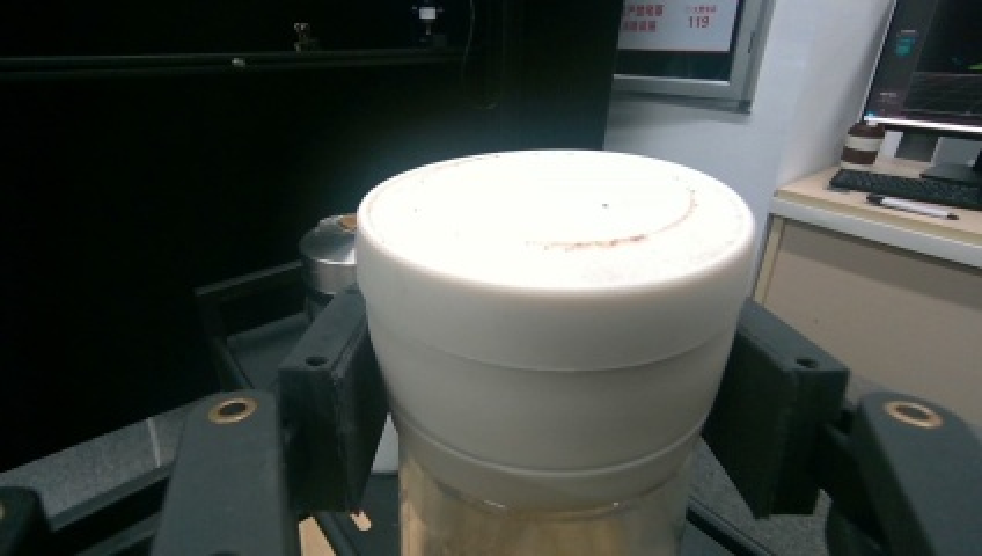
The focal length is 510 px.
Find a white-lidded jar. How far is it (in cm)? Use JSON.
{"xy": [554, 260], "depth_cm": 6.1}
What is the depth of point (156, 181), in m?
1.047
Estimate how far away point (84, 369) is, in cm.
109.1
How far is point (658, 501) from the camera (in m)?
0.076
